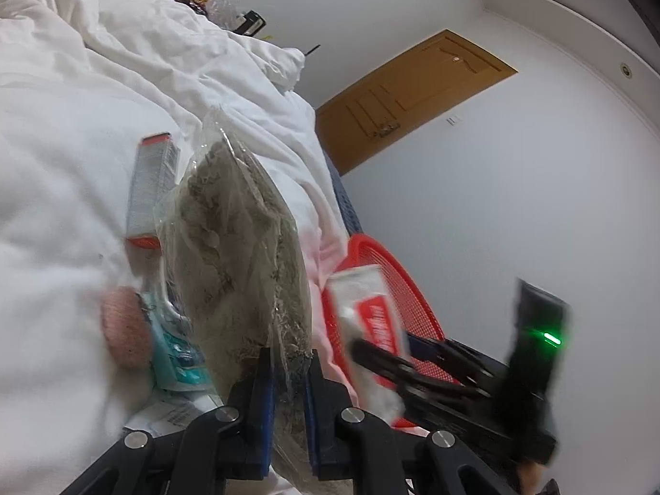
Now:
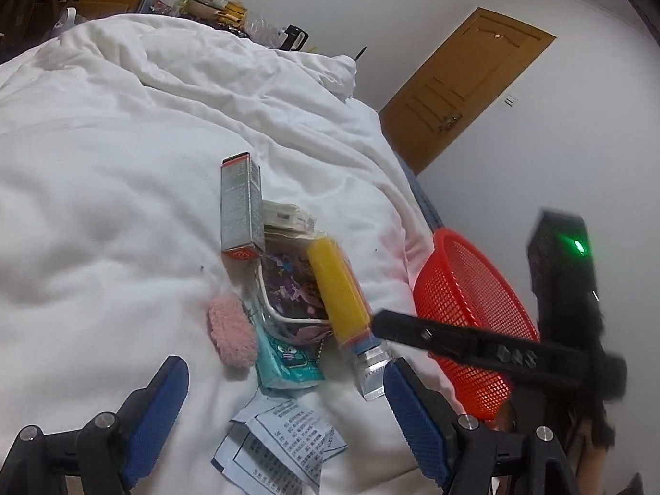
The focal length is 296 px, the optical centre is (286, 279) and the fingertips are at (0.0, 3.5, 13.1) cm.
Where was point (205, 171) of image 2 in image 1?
[123, 148]
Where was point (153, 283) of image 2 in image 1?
[49, 272]
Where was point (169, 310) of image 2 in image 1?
[63, 304]
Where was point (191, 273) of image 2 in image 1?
[89, 262]
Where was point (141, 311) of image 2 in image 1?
[34, 304]
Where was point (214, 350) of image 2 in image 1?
[107, 349]
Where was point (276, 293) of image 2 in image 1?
[176, 288]
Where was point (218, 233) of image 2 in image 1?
[124, 218]
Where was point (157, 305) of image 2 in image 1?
[51, 297]
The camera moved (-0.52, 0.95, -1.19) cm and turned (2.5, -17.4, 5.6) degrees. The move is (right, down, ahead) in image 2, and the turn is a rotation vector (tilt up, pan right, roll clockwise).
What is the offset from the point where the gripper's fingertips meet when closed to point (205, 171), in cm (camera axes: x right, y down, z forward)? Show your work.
In image 1: (123, 148)
Lens distortion: too large to triangulate
Estimated depth ≈ 23.5 cm
Right of the camera ≈ -6.9 cm
Down from the camera ≈ -9.3 cm
From the fingertips = (right, down, depth) - fingertips = (-6.9, -9.3, 23.5) - (0.0, 3.5, 13.1) = (-6.9, -12.8, 10.4) cm
If I closed now, would that point be between the fingertips? no
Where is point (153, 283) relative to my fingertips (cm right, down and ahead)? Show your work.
In image 1: (49, 272)
Lens distortion: too large to triangulate
Estimated depth ≈ 16.0 cm
Right of the camera ≈ -7.7 cm
Down from the camera ≈ 0.3 cm
From the fingertips = (right, down, depth) - fingertips = (-7.7, 0.3, 16.0) - (0.0, 3.5, 13.1) = (-7.7, -3.2, 2.9) cm
If I closed now, would that point be between the fingertips? no
